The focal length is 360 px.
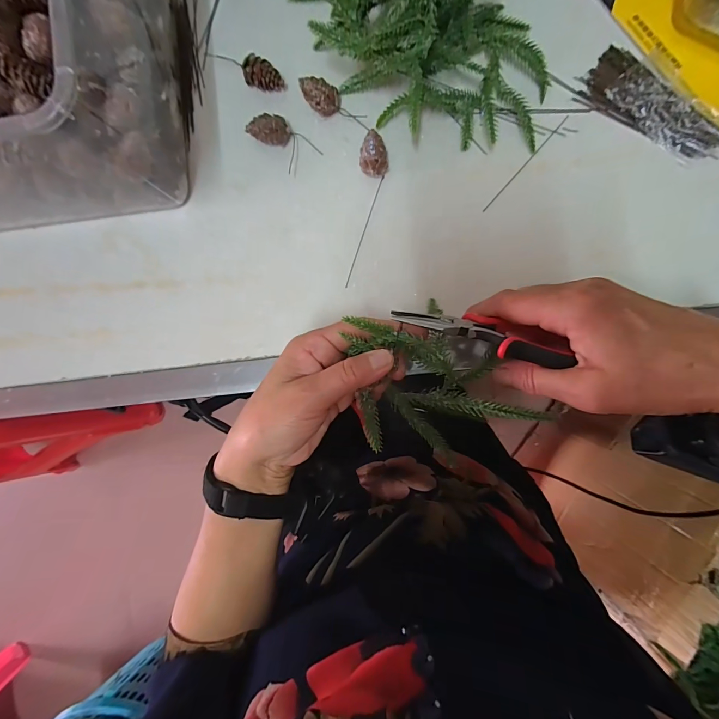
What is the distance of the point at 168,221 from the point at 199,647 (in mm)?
351

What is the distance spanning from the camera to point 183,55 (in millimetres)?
322

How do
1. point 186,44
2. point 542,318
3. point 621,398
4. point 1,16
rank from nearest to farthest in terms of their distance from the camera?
point 621,398 < point 542,318 < point 1,16 < point 186,44

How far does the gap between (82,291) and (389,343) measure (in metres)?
0.30

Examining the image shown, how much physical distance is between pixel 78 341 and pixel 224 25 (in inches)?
12.54

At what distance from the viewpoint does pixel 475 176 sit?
29.8 centimetres

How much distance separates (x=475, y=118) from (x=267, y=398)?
11.07 inches

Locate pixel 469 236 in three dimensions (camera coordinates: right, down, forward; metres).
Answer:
(0.092, -0.103, 0.298)

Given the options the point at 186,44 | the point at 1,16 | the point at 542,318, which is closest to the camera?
the point at 542,318

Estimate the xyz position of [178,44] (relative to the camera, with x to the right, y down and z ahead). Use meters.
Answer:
(-0.164, -0.285, 0.321)

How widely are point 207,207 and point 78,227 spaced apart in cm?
12.9

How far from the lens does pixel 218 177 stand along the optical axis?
1.056ft

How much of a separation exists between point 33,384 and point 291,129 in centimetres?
34.0

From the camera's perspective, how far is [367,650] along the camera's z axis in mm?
207

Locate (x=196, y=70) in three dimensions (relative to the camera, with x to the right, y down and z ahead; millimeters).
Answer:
(-149, -264, 325)

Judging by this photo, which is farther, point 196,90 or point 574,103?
point 196,90

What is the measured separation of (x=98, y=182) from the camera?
10.91 inches

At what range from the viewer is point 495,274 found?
29.1 centimetres

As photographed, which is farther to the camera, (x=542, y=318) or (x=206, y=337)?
(x=206, y=337)

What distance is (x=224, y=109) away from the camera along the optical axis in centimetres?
32.1

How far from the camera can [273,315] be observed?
315 millimetres

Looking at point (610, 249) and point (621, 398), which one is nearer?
point (621, 398)

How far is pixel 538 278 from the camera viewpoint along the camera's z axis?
0.931 ft
